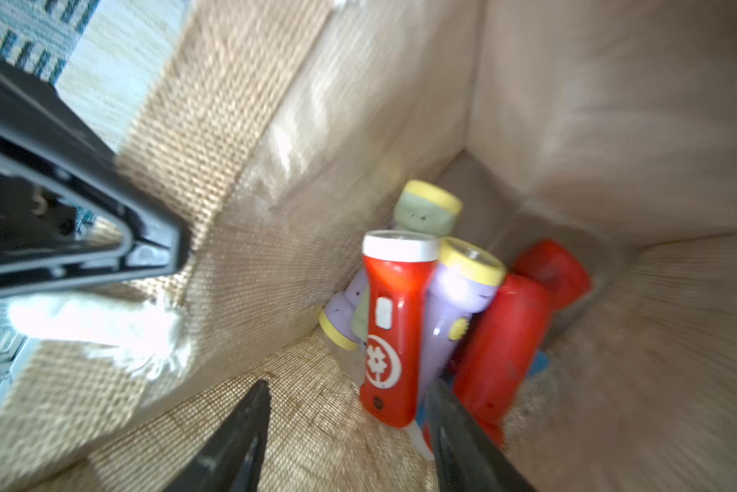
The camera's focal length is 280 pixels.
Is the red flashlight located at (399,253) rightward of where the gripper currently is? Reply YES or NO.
YES
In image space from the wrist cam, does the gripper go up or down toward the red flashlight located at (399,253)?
Up
